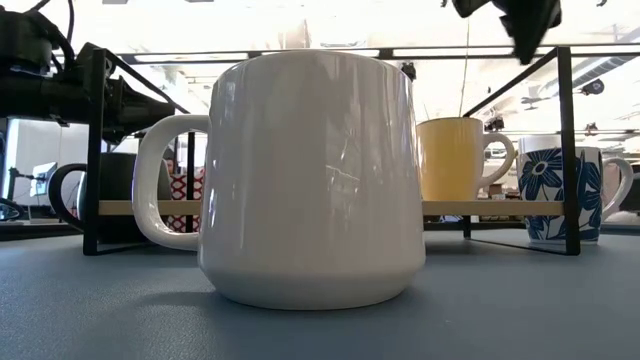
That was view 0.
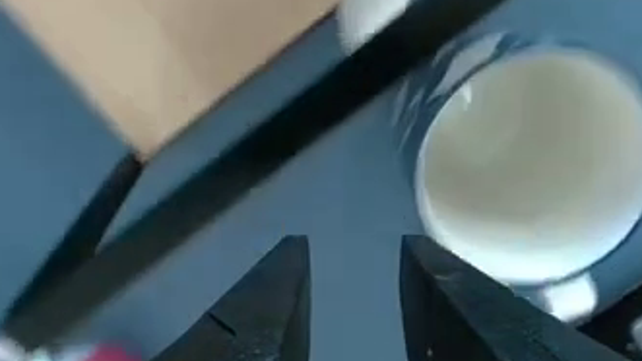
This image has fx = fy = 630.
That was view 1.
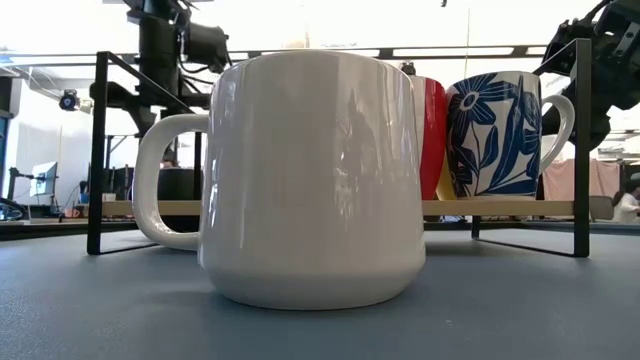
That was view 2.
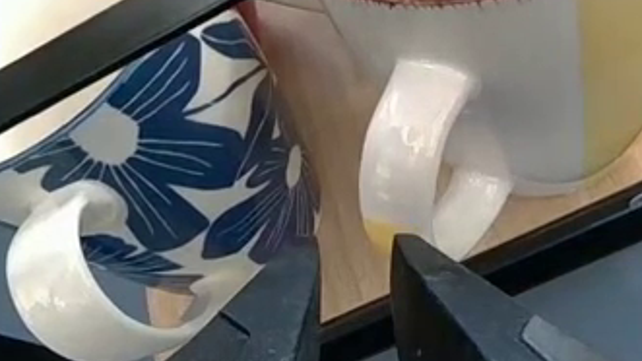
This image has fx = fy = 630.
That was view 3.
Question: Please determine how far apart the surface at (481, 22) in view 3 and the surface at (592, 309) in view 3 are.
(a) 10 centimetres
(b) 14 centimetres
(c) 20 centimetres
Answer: b

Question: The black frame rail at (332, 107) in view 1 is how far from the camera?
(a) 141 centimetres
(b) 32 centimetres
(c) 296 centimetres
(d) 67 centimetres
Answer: b

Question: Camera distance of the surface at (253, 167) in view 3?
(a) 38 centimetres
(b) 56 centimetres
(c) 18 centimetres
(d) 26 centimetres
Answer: c

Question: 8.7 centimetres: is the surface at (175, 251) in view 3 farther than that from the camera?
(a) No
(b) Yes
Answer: b

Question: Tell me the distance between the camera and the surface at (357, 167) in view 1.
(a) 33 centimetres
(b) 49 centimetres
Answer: a

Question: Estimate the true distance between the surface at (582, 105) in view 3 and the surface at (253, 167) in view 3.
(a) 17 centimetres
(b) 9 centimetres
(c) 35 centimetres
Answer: b

